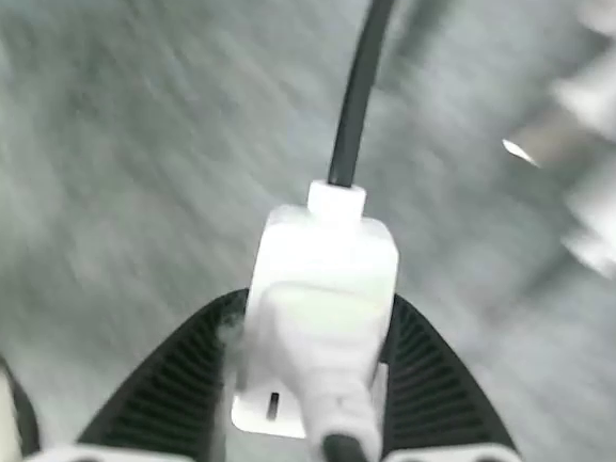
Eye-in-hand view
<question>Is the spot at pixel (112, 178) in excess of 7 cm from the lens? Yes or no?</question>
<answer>yes</answer>
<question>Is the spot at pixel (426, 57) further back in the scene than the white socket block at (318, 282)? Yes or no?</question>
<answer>yes</answer>
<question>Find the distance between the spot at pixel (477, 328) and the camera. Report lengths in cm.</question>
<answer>18.7 cm</answer>
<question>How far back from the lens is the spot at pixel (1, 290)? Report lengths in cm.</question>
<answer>18.1 cm</answer>
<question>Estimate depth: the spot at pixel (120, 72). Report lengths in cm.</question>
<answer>15.6 cm</answer>
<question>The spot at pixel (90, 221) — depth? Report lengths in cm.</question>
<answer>17.4 cm</answer>
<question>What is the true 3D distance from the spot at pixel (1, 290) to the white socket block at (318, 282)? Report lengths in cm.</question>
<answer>13.4 cm</answer>
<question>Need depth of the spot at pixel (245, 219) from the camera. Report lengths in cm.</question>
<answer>17.5 cm</answer>
